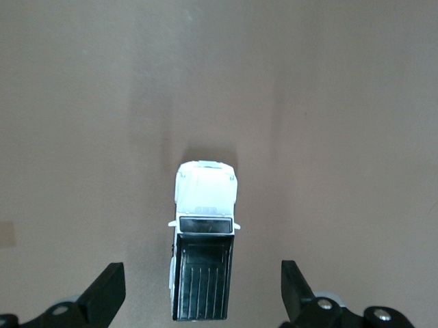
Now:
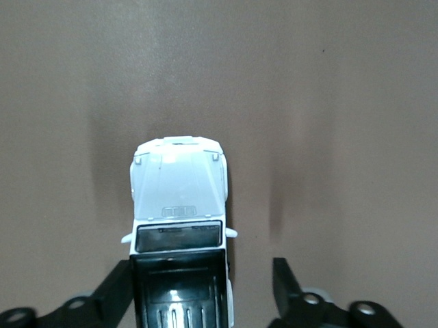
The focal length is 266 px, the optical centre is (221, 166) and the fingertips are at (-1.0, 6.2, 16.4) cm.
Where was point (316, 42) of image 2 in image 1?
[301, 108]
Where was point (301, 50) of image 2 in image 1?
[291, 112]
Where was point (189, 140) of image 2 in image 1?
[215, 164]
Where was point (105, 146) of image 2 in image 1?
[149, 163]
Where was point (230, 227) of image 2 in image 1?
[235, 222]
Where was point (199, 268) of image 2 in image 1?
[218, 244]
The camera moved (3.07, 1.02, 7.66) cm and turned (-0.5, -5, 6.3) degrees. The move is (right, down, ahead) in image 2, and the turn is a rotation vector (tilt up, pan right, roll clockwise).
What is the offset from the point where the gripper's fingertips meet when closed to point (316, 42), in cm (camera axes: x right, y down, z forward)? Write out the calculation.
Same point in image 1: (301, 108)
Lens distortion: small
Without the rotation = (301, 108) rotated by (0.5, 5, -6.3) degrees = (320, 94)
Disparity in y = 94 - 42 = 52 px
Pixels from centre = 94 - 166 = -72 px
Depth = (focal length * move down - pixels from centre * move ahead) / disparity = (266 * 1.02 - (-72) * 7.66) / 52 = (271.32 - (-551.52)) / 52 = 822.84 / 52 = 15.8 cm
Right of the camera = (x - centre x) * depth / focal length = (316 - 221) * 15.8 / 266 = 5.6 cm
Down from the camera = (y - centre y) * depth / focal length = (42 - 166) * 15.8 / 266 = -7.4 cm
Offset = (right, down, depth) - fingertips = (5.6, -7.4, 15.8) - (-1.0, 6.2, 16.4) = (6.6, -13.6, -0.6) cm
Between the fingers? no
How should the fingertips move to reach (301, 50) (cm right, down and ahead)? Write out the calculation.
Same point in image 1: (291, 112)
Lens distortion: small
Without the rotation = (291, 112) rotated by (0.5, 5, -6.3) degrees = (310, 99)
Disparity in y = 99 - 50 = 49 px
Pixels from centre = 99 - 166 = -67 px
Depth = (focal length * move down - pixels from centre * move ahead) / disparity = (266 * 1.02 - (-67) * 7.66) / 49 = (271.32 - (-513.22)) / 49 = 784.54 / 49 = 16.0 cm
Right of the camera ≈ 4.9 cm
Down from the camera ≈ -7.1 cm
Offset = (right, down, depth) - fingertips = (4.9, -7.1, 16.0) - (-1.0, 6.2, 16.4) = (5.9, -13.3, -0.4) cm
Between the fingers? no
